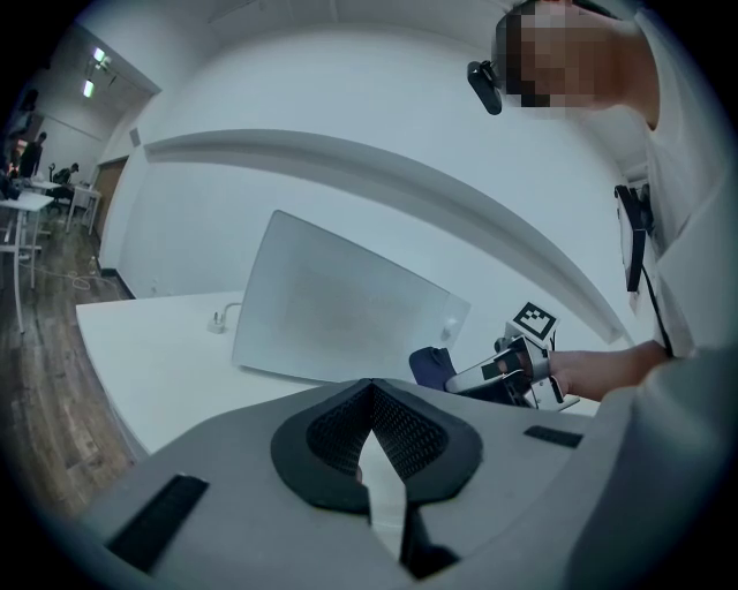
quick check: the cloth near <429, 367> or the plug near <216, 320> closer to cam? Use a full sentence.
Of the two, the cloth near <429, 367> and the plug near <216, 320>, the one nearest the camera is the cloth.
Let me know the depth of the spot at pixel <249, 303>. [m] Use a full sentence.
In this image, the depth of the spot at pixel <249, 303> is roughly 0.220 m.
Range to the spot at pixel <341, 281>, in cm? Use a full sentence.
The spot at pixel <341, 281> appears at a camera distance of 26.6 cm.
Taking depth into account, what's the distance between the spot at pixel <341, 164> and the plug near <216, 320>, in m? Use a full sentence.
Measured point to point, the spot at pixel <341, 164> and the plug near <216, 320> are 0.882 m apart.
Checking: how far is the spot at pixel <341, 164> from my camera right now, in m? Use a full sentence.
The spot at pixel <341, 164> has a depth from the camera of 0.766 m.
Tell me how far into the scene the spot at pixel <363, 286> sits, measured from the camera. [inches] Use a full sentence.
In this image, the depth of the spot at pixel <363, 286> is roughly 11.1 in.
